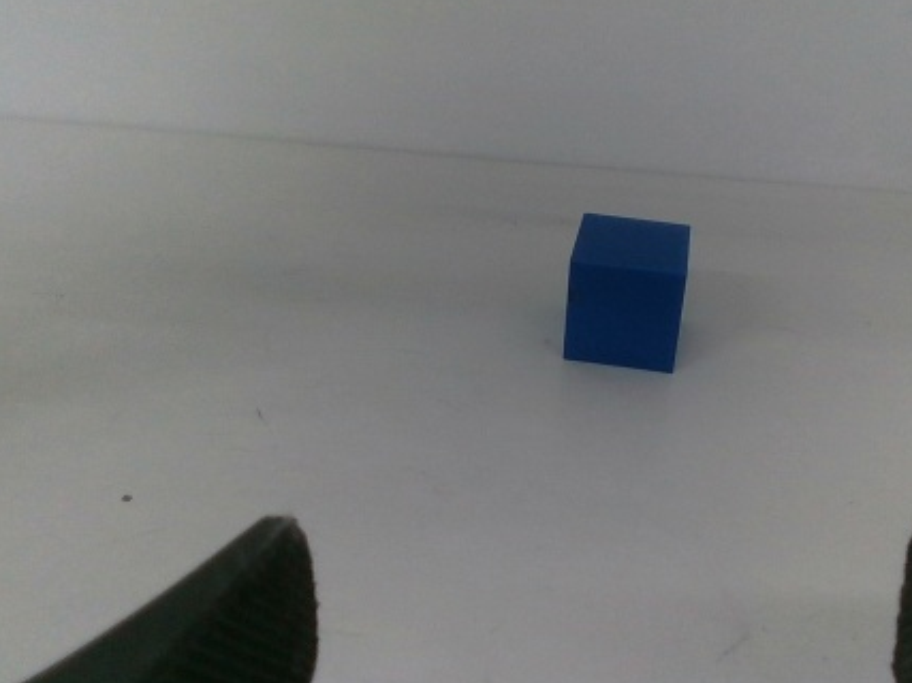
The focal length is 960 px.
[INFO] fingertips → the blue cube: 31.8 centimeters
